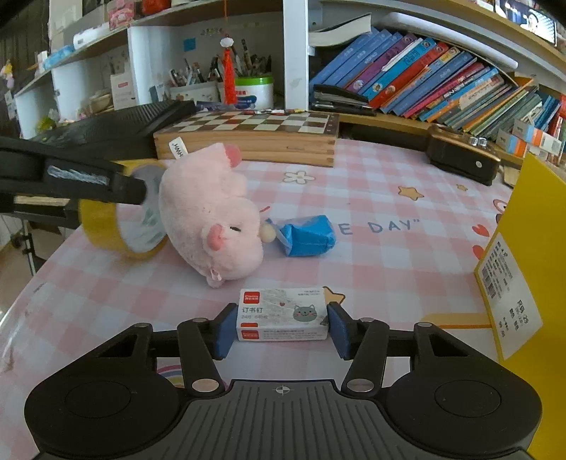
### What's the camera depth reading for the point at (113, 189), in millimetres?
107

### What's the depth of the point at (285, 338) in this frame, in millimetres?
153

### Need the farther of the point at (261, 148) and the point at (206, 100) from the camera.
point at (206, 100)

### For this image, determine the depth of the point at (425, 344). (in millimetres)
69

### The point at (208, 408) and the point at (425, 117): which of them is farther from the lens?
point at (425, 117)

